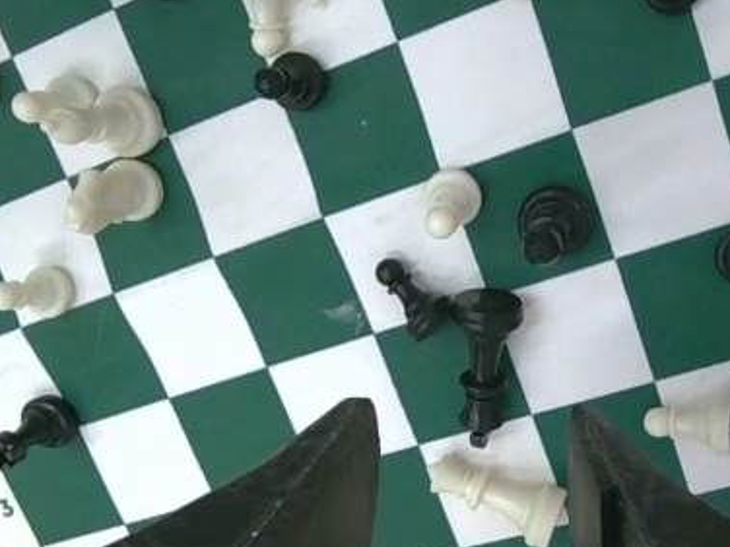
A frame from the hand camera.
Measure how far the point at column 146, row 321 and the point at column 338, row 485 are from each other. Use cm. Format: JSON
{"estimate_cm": 17.0}
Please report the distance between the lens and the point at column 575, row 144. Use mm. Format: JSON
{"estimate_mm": 216}
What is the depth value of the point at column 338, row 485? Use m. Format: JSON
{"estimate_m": 0.113}
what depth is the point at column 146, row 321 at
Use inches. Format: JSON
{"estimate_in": 10.7}
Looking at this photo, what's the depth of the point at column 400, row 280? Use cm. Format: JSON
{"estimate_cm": 23.6}
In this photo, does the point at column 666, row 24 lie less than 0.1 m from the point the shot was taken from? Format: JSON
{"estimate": false}
